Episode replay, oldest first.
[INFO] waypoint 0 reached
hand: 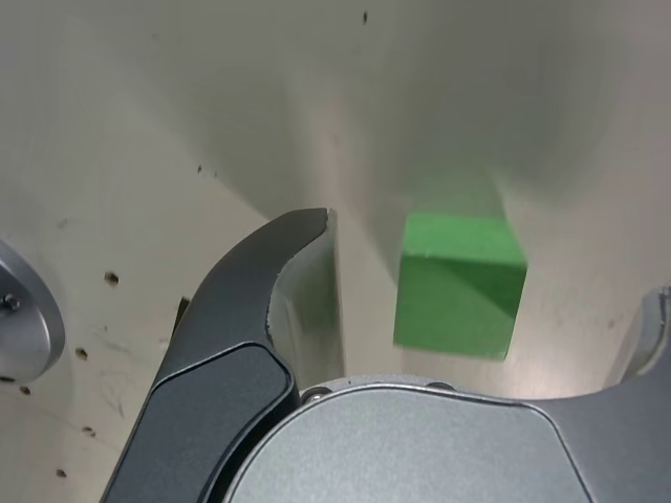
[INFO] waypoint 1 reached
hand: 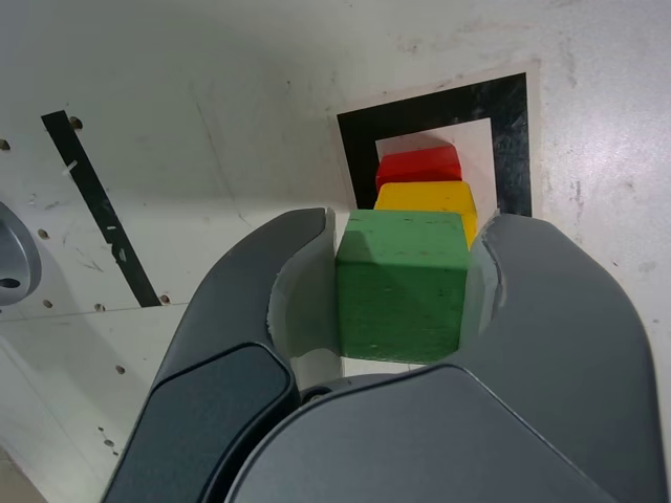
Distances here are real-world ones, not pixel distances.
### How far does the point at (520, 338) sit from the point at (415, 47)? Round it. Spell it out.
Seven inches

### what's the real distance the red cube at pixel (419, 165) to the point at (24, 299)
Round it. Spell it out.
Fourteen inches

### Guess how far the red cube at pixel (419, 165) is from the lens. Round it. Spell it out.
Eight inches

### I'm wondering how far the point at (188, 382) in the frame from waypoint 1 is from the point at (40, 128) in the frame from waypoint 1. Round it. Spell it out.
Eleven inches

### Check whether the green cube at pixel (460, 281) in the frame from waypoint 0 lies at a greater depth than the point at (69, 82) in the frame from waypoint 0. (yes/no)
No

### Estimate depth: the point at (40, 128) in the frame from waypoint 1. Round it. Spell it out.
Eleven inches

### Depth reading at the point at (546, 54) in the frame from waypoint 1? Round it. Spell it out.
Eight inches

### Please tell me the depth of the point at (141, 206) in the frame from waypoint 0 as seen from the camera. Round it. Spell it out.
Eight inches

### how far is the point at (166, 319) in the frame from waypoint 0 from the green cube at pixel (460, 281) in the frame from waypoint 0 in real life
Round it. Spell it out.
Six inches

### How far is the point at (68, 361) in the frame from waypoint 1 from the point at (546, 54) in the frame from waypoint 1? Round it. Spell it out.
Seventeen inches

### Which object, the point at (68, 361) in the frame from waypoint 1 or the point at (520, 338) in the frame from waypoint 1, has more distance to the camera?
The point at (68, 361) in the frame from waypoint 1

